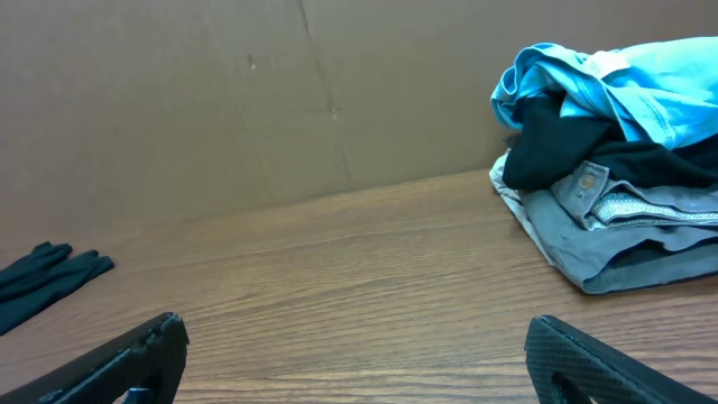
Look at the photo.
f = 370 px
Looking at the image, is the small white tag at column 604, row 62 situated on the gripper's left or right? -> right
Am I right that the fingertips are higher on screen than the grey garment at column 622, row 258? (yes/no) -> no
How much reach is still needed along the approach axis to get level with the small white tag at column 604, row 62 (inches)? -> 12
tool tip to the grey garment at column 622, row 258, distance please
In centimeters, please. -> 31
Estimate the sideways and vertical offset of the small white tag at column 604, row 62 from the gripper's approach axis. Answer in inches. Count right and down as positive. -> +9, -2
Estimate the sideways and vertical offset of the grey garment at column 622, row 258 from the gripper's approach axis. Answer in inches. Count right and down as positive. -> +9, +4
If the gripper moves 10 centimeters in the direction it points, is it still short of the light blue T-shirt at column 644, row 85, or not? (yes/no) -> yes
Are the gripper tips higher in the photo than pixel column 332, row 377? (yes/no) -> yes
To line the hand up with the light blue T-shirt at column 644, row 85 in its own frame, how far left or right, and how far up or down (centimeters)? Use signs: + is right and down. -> +26, -3
